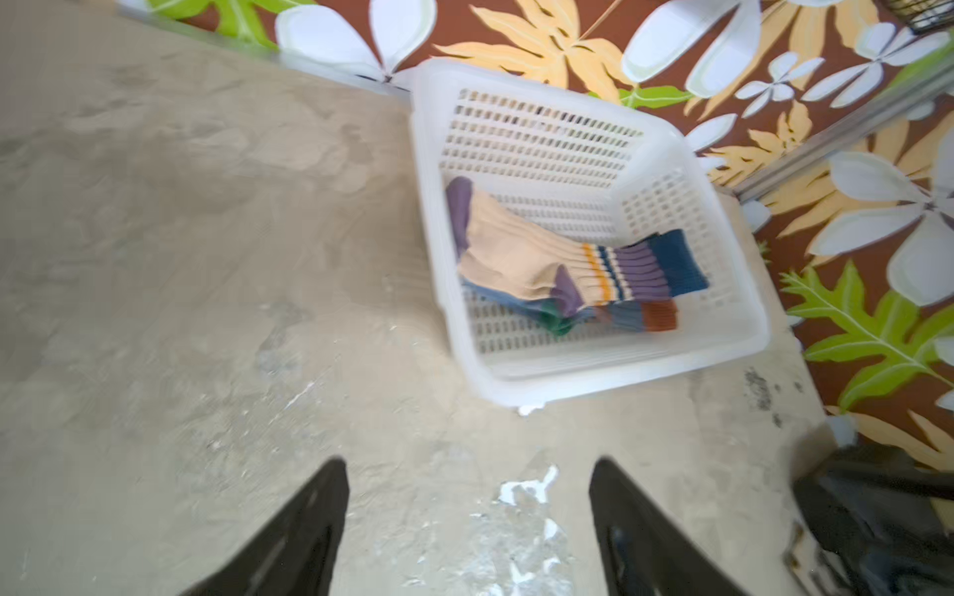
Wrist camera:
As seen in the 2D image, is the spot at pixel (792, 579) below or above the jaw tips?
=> Below
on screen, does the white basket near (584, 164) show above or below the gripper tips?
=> Above
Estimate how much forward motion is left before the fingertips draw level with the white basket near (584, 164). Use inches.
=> Roughly 14.6 inches
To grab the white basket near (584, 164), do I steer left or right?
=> Right
